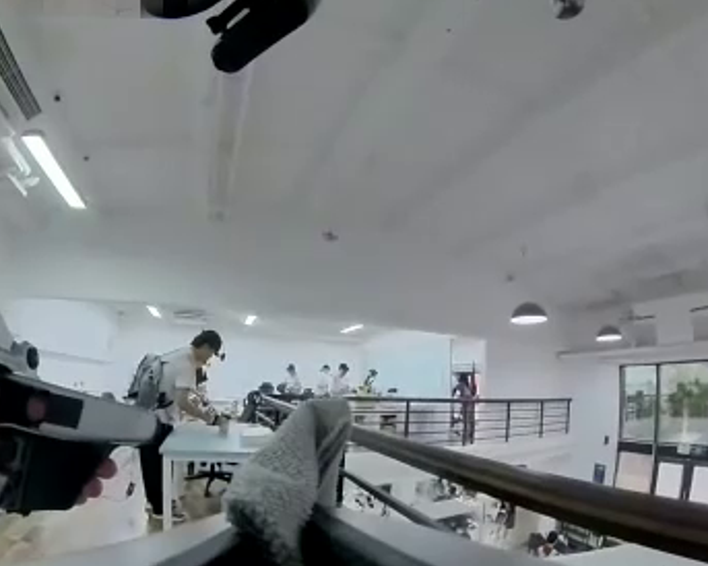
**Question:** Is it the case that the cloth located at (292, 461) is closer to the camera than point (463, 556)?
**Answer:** No

